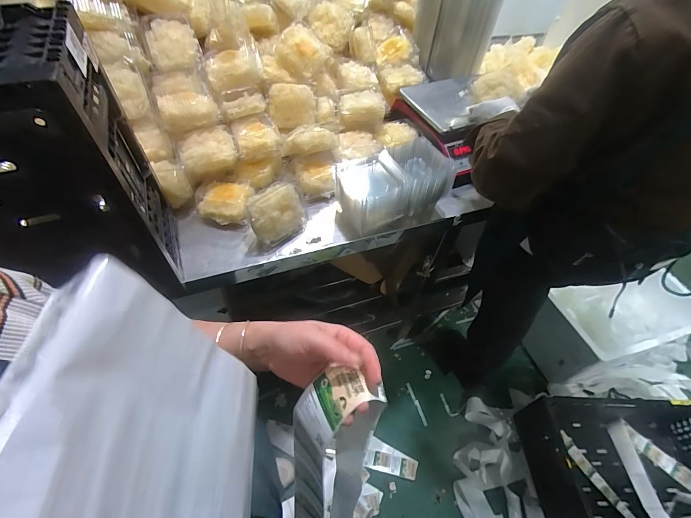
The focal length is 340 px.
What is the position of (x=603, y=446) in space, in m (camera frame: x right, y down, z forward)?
(0.928, 0.675, 1.218)

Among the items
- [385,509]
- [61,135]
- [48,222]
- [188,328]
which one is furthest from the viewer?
[385,509]

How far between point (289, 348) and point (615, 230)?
0.59 metres

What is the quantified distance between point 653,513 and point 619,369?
1.624 ft

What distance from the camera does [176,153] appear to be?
2.386 ft

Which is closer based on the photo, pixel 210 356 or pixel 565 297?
pixel 210 356

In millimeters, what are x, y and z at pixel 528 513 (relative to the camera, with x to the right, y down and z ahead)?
(579, 806, 1072)

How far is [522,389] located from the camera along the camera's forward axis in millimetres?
1329

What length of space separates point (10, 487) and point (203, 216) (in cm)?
67.0

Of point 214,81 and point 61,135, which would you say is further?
point 214,81

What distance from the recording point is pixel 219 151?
2.388 feet

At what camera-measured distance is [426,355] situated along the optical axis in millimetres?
1397

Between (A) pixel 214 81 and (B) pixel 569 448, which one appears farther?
(B) pixel 569 448

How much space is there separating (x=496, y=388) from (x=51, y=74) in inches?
61.63

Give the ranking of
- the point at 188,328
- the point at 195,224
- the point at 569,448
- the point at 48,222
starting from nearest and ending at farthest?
1. the point at 188,328
2. the point at 48,222
3. the point at 195,224
4. the point at 569,448

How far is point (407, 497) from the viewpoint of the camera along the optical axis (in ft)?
3.62

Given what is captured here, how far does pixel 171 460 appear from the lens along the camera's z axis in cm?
20.8

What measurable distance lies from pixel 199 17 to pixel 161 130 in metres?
0.34

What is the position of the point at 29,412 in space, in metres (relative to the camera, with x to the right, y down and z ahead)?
(-0.130, 0.063, 0.140)

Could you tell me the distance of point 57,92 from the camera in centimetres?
33.2

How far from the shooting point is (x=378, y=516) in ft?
3.53

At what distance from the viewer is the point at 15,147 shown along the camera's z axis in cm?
35.2

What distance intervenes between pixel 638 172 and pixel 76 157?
74.5 cm
